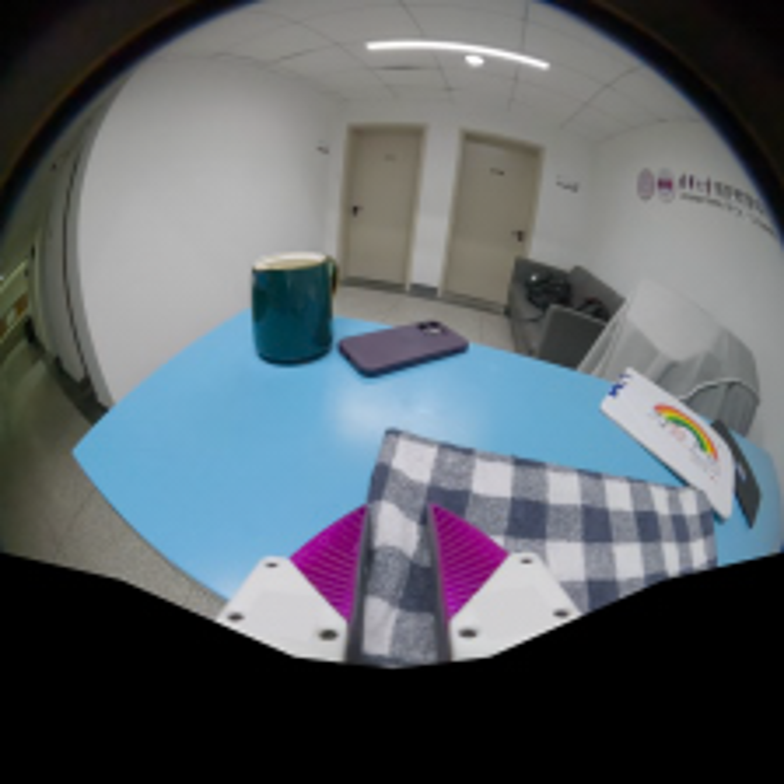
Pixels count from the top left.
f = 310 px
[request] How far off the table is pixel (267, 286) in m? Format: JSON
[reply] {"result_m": 0.095}
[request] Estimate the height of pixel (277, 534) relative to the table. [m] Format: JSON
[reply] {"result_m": 0.000}
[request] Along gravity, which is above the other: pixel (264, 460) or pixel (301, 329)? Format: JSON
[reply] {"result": "pixel (301, 329)"}
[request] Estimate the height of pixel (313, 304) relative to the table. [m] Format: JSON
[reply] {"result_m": 0.070}
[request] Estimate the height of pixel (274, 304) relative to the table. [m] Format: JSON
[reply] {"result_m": 0.075}
